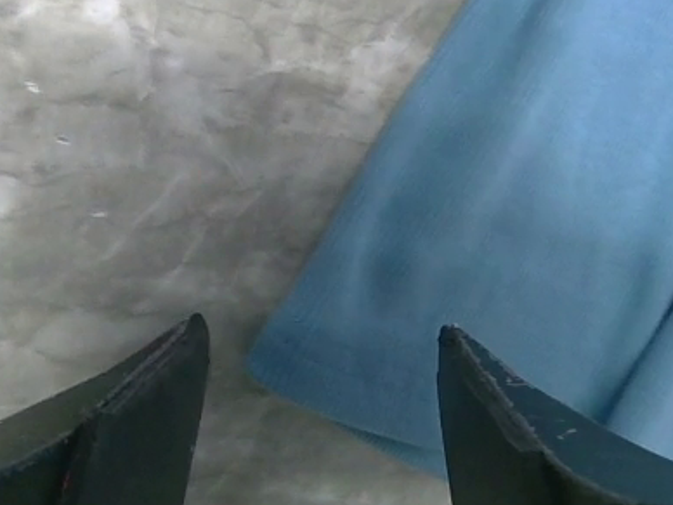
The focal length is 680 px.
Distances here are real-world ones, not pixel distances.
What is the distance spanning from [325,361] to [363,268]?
0.025m

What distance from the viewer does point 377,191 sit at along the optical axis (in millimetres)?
156

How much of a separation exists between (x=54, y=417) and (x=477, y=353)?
72 millimetres

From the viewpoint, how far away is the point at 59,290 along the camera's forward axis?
141 mm

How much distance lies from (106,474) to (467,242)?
10.6 centimetres

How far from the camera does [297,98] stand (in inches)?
5.67

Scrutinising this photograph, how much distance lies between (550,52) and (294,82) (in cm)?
6.3

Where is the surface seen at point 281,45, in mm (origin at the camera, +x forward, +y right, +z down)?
(140, -11, -42)

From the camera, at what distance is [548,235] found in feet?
0.574

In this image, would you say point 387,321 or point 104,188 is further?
point 387,321

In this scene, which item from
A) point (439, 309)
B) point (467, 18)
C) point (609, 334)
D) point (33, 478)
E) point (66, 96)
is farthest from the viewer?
point (609, 334)

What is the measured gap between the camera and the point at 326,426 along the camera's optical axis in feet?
0.564

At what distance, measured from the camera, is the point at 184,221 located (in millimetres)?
145

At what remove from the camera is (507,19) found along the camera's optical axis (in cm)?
15.3

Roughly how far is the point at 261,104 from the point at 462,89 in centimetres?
4.7

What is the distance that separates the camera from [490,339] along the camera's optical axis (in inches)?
7.07

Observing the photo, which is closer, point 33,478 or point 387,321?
point 33,478

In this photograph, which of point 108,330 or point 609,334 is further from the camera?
point 609,334

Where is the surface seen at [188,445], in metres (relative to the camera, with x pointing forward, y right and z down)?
(0.133, -0.029, 0.038)

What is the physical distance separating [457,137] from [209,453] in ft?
0.314

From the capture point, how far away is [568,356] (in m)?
0.190

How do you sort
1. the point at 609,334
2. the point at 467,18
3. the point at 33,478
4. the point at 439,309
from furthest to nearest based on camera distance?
the point at 609,334 > the point at 439,309 > the point at 467,18 > the point at 33,478

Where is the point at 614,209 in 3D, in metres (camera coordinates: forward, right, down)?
(0.179, 0.074, -0.012)
